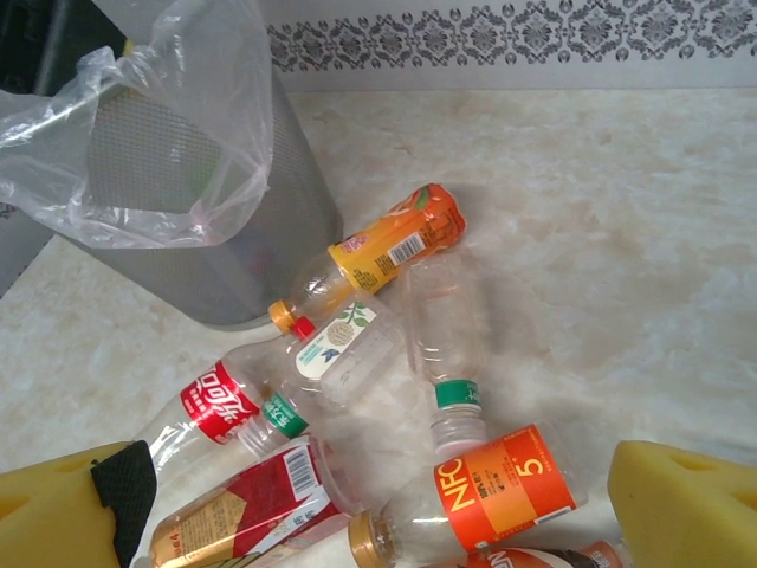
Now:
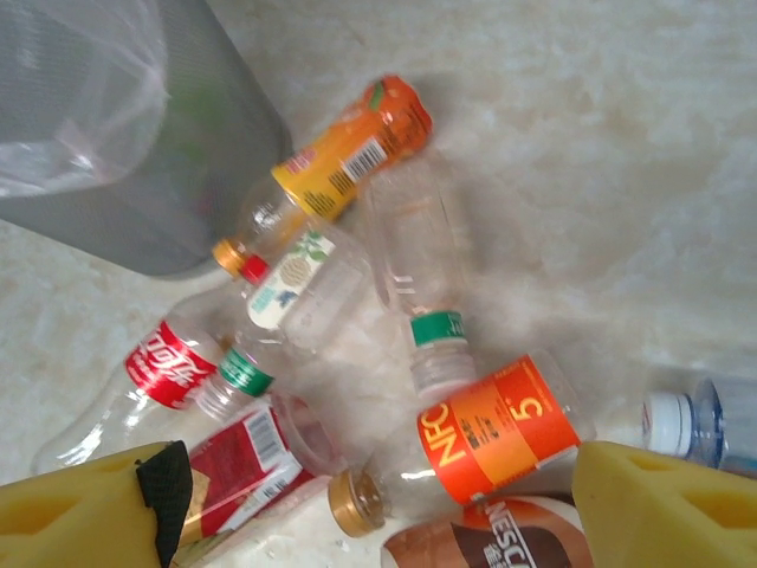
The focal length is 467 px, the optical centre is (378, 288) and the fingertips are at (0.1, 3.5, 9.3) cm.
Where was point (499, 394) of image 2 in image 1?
[507, 453]
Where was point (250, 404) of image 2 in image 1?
[286, 443]
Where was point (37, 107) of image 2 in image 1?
[177, 189]
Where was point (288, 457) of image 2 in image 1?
[319, 490]
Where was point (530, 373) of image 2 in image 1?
[534, 438]
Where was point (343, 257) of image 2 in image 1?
[380, 327]
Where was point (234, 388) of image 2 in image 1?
[274, 428]
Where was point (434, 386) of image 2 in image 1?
[451, 443]
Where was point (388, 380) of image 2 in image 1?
[408, 438]
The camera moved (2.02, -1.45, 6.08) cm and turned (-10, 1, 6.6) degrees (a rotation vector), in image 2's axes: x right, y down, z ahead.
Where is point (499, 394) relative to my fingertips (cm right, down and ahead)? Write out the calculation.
Match in image 1: (507, 453)
Lens distortion: small
With the camera's turn undone = (507, 453) rotated by (10, -1, -6.6) degrees = (506, 351)
Disparity in y = 351 - 394 = -43 px
Pixels from centre = 351 - 288 = 63 px
Depth = (focal length * move down - pixels from centre * move ahead) / disparity = (467 * (-1.45) - 63 * 6.08) / (-43) = (-677.15 - 383.04) / (-43) = -1060.19 / (-43) = 24.7 cm
Right of the camera = (x - centre x) * depth / focal length = (499 - 378) * 24.7 / 467 = 6.4 cm
Down from the camera = (y - centre y) * depth / focal length = (394 - 288) * 24.7 / 467 = 5.6 cm
Offset = (right, down, depth) - fingertips = (6.4, 5.6, 24.7) - (0.1, 3.5, 9.3) = (6.3, 2.1, 15.4) cm
Between the fingers? no
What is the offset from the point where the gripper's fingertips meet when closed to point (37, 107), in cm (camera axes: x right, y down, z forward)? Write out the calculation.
Match in image 1: (177, 189)
Lens distortion: small
With the camera's turn undone = (177, 189) rotated by (10, -1, -6.6) degrees = (141, 125)
Disparity in x = 141 - 37 = 104 px
Pixels from centre = 141 - 378 = -237 px
Depth = (focal length * move right - pixels from centre * move ahead) / disparity = (467 * 2.02 - (-237) * 6.08) / 104 = (943.34 - (-1440.96)) / 104 = 2384.3 / 104 = 22.9 cm
Right of the camera ~ -17.0 cm
Down from the camera ~ -9.1 cm
Offset = (right, down, depth) - fingertips = (-17.0, -9.1, 22.9) - (0.1, 3.5, 9.3) = (-17.1, -12.6, 13.6) cm
Between the fingers? no
